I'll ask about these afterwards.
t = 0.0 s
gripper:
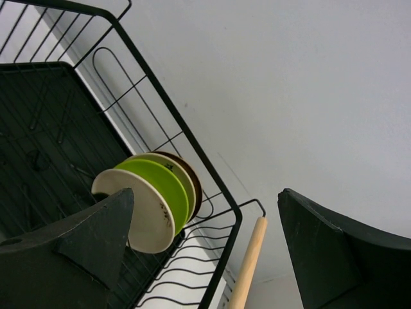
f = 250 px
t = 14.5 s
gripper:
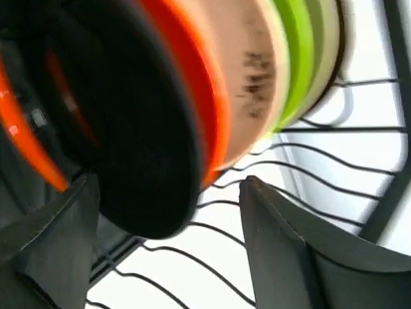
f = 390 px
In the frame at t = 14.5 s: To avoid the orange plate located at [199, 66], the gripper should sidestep left.
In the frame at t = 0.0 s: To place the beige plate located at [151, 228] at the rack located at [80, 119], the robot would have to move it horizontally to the left in the image.
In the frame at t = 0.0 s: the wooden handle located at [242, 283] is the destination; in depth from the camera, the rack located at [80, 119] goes closer
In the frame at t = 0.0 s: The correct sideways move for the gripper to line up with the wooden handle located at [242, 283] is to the right.
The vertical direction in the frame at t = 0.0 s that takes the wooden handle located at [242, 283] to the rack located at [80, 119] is up.
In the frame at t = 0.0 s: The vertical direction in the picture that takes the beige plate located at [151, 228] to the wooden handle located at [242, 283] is down.
